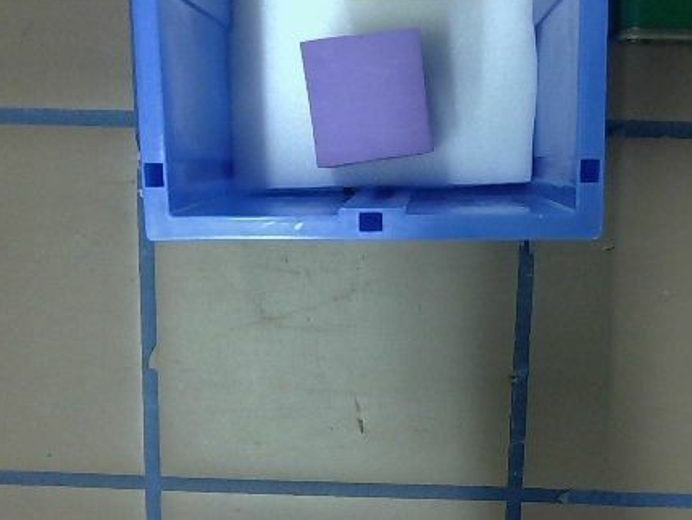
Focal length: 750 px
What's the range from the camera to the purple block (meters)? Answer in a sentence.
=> The purple block is at a depth of 0.37 m.
